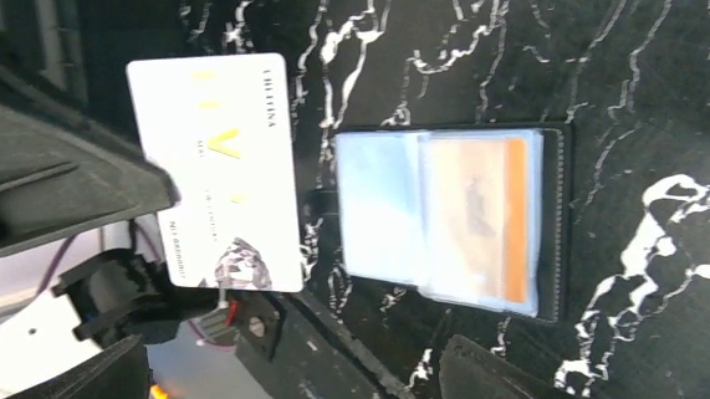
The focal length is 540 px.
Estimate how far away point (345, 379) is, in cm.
44.6
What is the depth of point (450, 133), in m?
0.29
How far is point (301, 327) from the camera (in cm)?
47.3
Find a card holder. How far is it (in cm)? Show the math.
Pixel: (451, 190)
Endpoints: (452, 128), (452, 302)
Size in pixels = 302 - 128 = 174 px
Actual size: about 9.9 cm
Depth = focal length * actual size / size in pixels = 540 * 9.9 / 174 = 30.7 cm
